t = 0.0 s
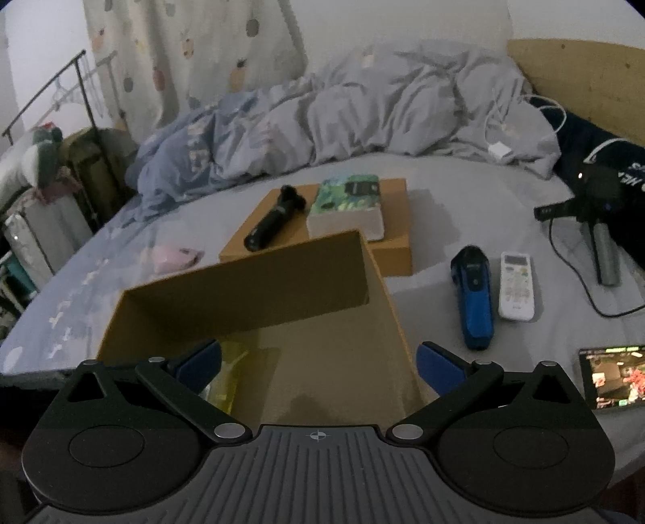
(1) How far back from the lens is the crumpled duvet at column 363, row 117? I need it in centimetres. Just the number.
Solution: 81.4
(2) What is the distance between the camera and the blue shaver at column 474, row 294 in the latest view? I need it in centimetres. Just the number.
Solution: 30.2
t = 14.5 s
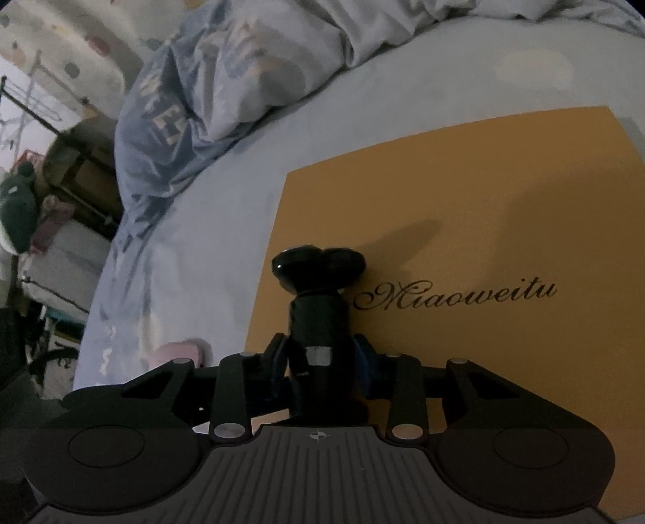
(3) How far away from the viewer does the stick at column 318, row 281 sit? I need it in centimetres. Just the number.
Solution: 13.6
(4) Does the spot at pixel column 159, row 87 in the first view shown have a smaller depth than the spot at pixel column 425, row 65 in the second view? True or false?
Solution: false
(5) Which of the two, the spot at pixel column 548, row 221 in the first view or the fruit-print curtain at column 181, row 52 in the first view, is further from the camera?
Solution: fruit-print curtain at column 181, row 52 in the first view
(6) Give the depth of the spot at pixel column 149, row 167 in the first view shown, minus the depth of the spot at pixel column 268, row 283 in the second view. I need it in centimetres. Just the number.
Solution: 70.5
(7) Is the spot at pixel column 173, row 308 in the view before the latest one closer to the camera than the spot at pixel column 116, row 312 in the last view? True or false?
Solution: true
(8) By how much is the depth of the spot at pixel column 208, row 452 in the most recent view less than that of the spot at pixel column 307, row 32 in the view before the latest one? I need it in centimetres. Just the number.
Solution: 96.2
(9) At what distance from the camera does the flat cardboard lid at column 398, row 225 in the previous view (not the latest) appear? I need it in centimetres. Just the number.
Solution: 41.8
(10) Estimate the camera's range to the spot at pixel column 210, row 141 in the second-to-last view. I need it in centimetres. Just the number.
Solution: 92.4
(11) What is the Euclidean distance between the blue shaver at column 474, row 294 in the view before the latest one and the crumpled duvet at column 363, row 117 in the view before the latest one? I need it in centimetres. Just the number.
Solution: 70.4
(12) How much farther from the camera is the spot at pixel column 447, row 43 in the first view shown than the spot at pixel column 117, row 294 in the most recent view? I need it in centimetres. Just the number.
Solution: 26.4
